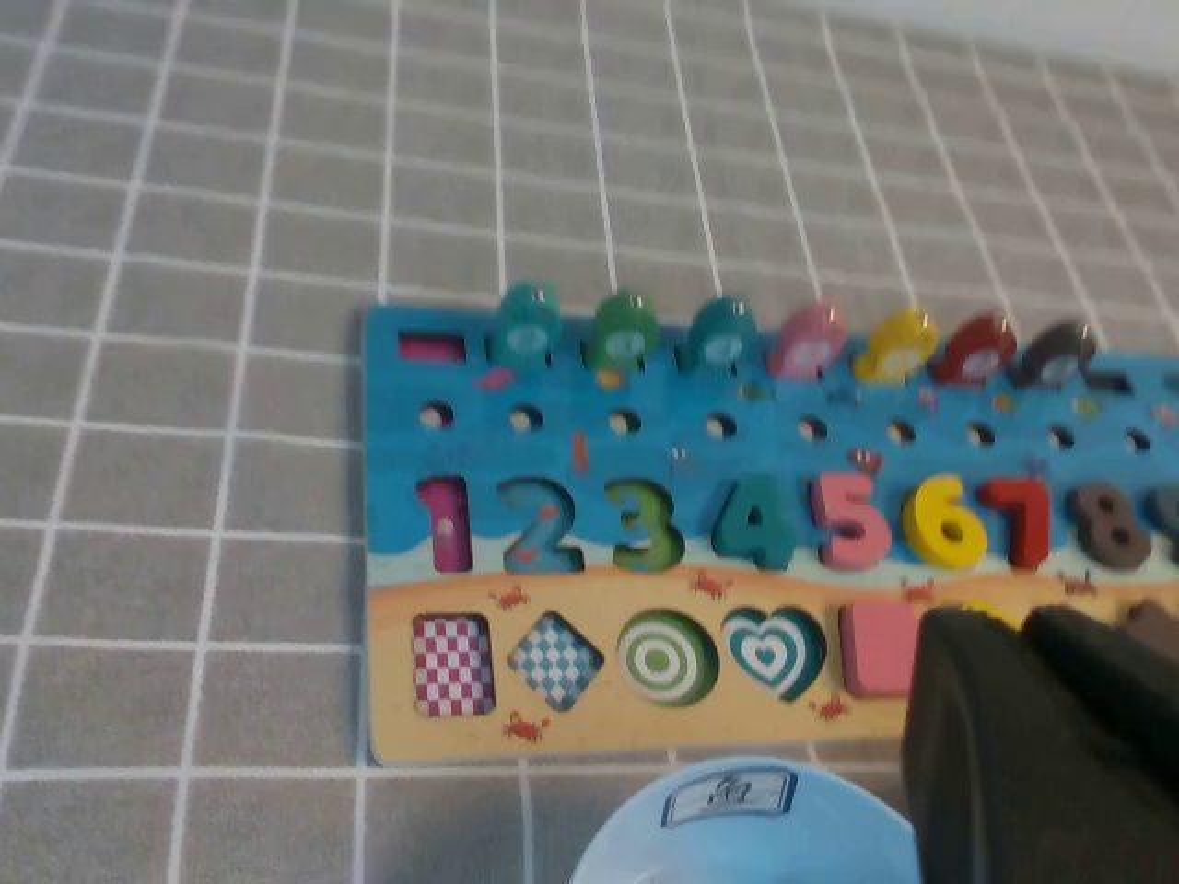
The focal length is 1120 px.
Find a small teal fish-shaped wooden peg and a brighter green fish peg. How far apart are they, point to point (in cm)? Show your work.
Small teal fish-shaped wooden peg: at (525, 336), depth ≈ 41.2 cm
Brighter green fish peg: at (623, 336), depth ≈ 41.7 cm
Gap in the image plane ≈ 3.6 cm
Depth gap = 41.7 − 41.2 = 0.5 cm
Distance = √(gap in the image plane² + depth gap²) = √(3.6² + 0.5²) = 3.6 cm
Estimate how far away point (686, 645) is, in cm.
37.3
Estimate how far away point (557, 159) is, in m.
0.514
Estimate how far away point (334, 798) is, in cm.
32.0
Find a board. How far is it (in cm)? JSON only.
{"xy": [673, 535], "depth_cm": 39.6}
